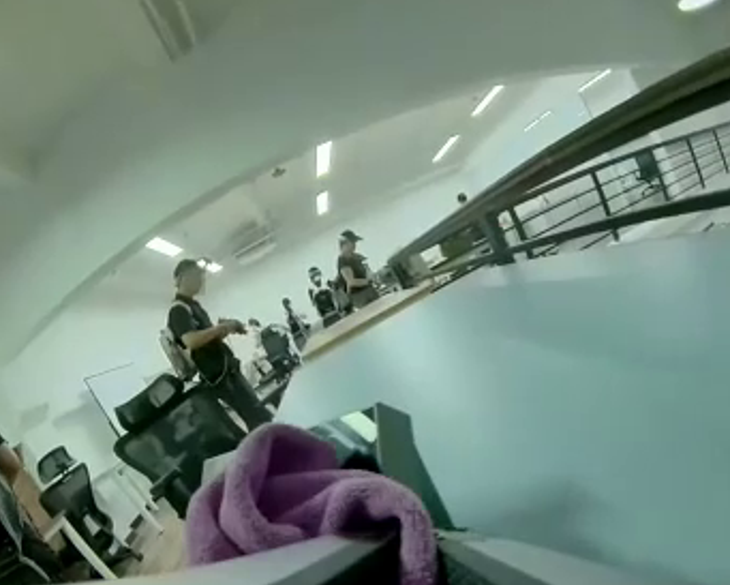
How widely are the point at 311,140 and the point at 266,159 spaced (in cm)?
38.3

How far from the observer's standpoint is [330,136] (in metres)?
2.615

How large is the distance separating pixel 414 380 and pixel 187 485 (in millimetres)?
1190

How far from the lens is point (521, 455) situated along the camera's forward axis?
0.192m

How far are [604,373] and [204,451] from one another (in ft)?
4.903

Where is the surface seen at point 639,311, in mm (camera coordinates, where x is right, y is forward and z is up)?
(304, 288, -8)

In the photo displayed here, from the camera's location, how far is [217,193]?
253.9cm

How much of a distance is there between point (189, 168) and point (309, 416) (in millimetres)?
2545

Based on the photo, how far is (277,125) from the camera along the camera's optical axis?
2.527 meters

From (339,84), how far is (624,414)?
3061 mm

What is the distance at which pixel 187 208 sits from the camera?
96.84 inches

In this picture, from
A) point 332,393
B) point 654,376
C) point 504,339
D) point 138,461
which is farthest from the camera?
point 138,461

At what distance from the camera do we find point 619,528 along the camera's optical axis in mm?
98

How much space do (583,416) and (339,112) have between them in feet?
9.577

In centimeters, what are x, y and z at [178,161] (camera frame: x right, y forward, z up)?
(-144.6, 239.0, 105.4)

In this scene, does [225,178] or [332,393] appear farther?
[225,178]

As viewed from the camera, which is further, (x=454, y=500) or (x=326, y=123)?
(x=326, y=123)

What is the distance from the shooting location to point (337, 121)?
8.591 feet

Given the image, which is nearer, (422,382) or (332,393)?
(422,382)

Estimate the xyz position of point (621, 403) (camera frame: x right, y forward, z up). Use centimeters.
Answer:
(18.6, 18.0, -7.3)

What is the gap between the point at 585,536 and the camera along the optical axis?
0.347ft

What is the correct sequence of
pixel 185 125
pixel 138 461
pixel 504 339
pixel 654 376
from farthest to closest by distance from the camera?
pixel 185 125, pixel 138 461, pixel 504 339, pixel 654 376

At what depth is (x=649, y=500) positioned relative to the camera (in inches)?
3.97
